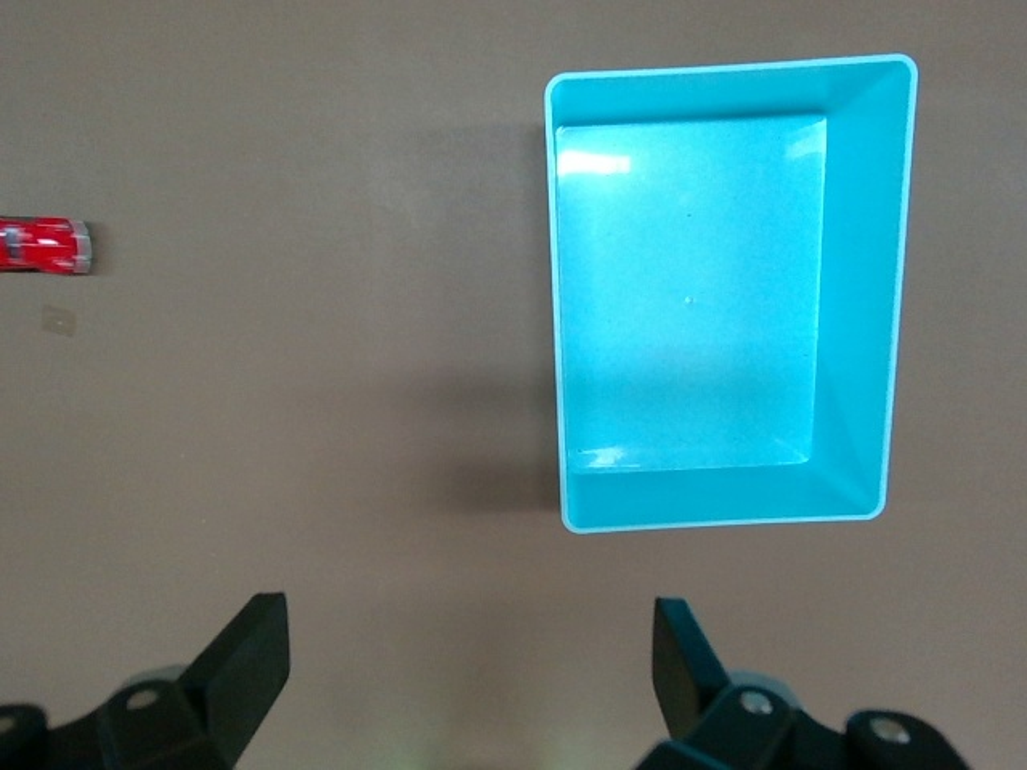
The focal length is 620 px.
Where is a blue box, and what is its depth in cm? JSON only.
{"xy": [729, 201], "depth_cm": 50.9}
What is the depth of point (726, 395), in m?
0.542
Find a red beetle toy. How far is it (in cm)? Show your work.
Pixel: (48, 244)
Opposite edges: (44, 271), (46, 218)
Apparent size = √((46 - 44)² + (271 - 218)²) = 53 px
Physical size ≈ 4.3 cm
Depth = focal length · physical size / apparent size = 620 · 4.3 / 53 = 50.3 cm
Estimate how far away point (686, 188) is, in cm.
50.8
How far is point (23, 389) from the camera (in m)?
0.549
